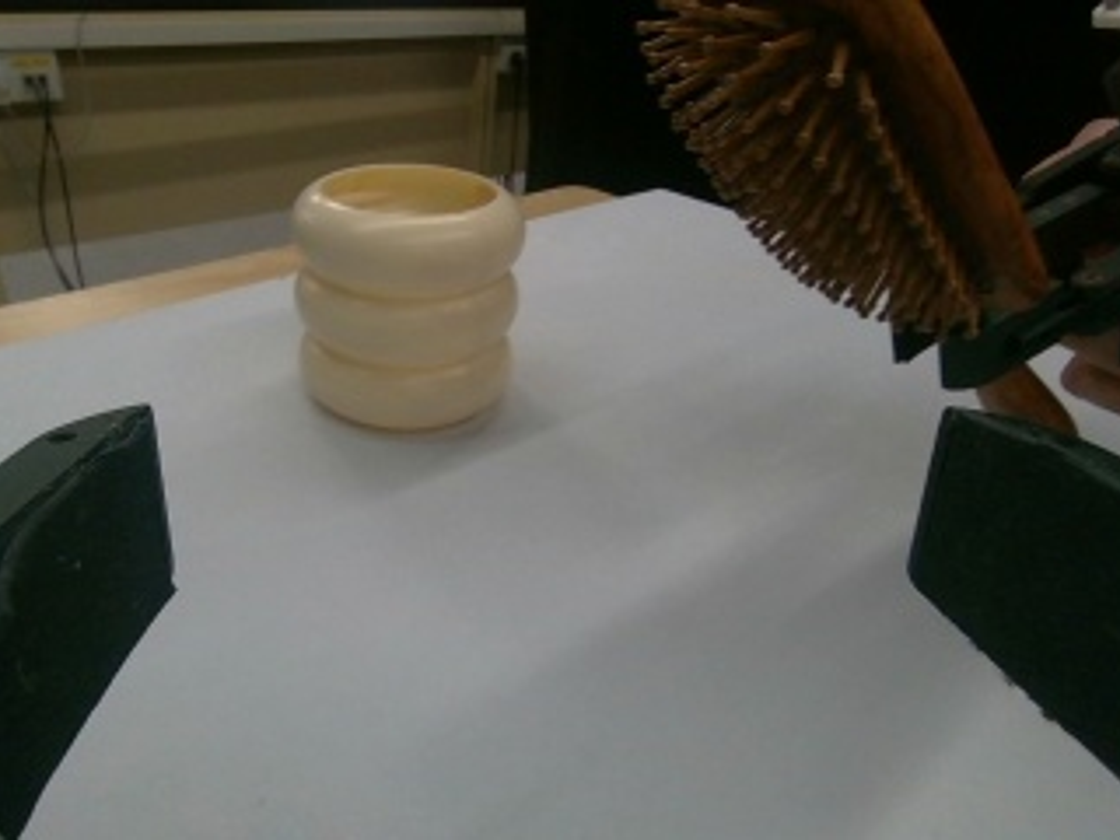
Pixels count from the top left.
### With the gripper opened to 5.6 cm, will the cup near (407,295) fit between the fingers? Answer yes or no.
no

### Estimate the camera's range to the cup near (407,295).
31.0 cm.

